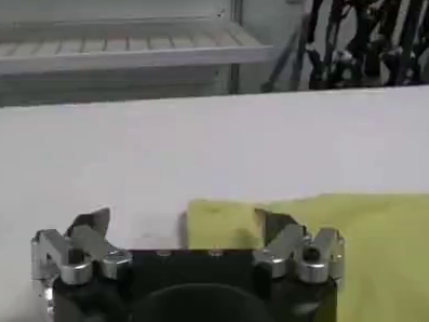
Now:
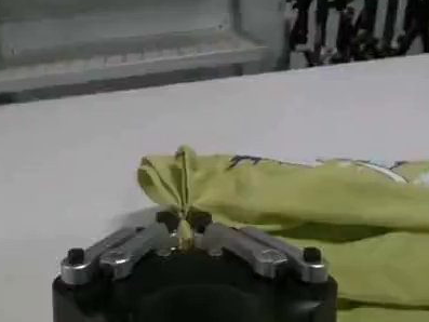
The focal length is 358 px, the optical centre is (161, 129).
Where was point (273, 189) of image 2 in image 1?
out of view
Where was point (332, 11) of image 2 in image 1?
[349, 9]
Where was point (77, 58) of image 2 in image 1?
[48, 40]
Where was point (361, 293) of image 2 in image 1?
out of view
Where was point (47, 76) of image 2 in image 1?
[8, 60]
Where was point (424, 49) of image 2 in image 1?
out of view
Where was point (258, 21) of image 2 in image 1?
[266, 14]
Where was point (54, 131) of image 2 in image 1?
out of view
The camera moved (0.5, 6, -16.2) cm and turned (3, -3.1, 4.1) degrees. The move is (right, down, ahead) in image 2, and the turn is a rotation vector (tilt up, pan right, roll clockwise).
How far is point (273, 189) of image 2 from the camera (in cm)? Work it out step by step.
Same point in image 1: out of view, so can't triangulate
Depth ≈ 25.5 cm
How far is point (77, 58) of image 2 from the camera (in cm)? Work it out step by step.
Same point in image 1: (48, 40)
Lens distortion: small
With the camera's turn undone = (48, 40) rotated by (-3, 3.1, -4.1) degrees = (65, 68)
Parallax in x = 65 - 77 = -12 px
Pixels from centre = 65 - 161 = -96 px
Depth = (focal length × move right - pixels from centre × move ahead) / parallax = (358 × 0.5 - (-96) × (-16.2)) / (-12) = (179 - 1555.2) / (-12) = -1376.2 / (-12) = 114.7 cm
